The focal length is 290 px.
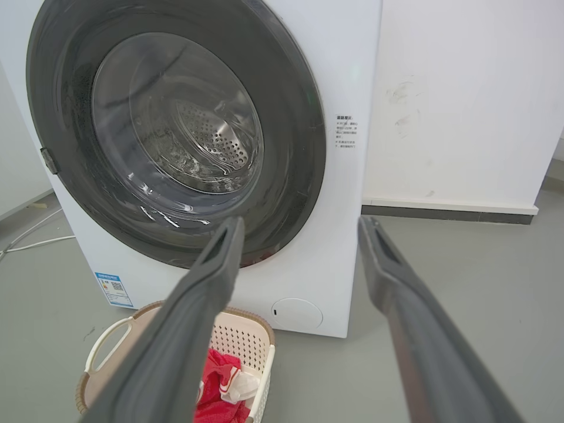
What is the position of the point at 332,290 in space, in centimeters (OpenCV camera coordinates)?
(10.0, 16.0, 58.5)

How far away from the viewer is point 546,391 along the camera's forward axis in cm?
54.4

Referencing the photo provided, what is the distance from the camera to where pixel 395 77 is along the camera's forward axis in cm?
87.7

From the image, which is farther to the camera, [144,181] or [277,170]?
[144,181]

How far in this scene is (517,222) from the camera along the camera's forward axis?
1025 millimetres

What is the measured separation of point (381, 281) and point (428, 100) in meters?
0.986

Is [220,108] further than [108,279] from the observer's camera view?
No

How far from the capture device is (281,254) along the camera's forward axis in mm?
561

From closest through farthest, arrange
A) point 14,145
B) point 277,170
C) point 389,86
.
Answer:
point 277,170 < point 389,86 < point 14,145

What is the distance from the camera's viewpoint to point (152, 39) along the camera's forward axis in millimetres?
413

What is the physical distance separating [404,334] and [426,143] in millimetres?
1030

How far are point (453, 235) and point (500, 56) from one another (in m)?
0.575

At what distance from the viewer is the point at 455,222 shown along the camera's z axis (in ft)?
3.479

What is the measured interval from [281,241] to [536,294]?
30.41 inches

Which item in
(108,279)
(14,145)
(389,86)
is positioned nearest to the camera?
(108,279)

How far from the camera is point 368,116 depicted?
398mm

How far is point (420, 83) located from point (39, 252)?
1.418 m

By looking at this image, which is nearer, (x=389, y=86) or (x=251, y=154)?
(x=251, y=154)

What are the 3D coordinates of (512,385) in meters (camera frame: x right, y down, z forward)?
(0.473, 0.359, 0.559)

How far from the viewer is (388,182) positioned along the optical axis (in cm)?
105.1

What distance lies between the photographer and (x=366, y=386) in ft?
1.934

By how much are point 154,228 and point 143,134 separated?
0.177 metres

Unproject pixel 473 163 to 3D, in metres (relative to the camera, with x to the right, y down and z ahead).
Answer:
(0.655, -0.164, 0.957)
